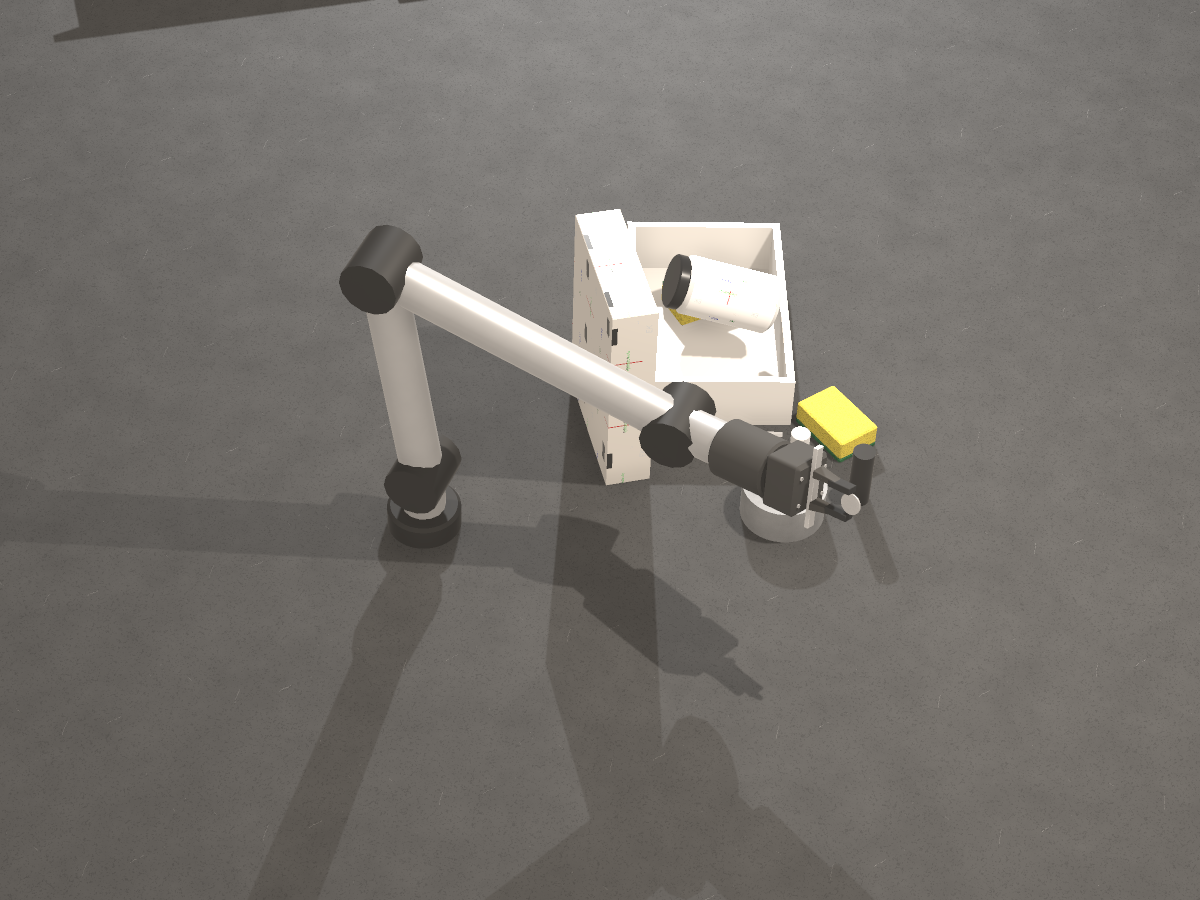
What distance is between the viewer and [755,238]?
3342 mm

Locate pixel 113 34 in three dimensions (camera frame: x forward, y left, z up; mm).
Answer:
(3707, 712, 608)

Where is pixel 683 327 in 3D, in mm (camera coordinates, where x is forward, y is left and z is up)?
(3297, -109, 159)

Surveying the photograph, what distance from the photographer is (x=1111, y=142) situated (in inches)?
141.39

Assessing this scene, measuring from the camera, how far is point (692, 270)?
3155mm

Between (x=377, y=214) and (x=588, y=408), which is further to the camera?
(x=377, y=214)

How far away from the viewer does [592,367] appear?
2831 millimetres

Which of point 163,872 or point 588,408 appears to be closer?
point 163,872

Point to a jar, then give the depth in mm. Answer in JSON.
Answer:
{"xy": [722, 293], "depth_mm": 3158}

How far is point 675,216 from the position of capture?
11.336 feet

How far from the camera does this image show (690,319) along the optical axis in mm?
3296

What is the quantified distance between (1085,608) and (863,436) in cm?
35.2

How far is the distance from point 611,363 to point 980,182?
32.09 inches

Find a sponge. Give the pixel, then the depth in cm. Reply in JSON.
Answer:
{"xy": [835, 423], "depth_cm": 313.7}

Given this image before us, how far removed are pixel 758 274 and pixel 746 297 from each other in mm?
41

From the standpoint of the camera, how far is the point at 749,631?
9.658ft

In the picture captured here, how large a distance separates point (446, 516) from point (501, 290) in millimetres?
443

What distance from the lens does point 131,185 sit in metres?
3.471

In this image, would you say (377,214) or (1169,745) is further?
(377,214)
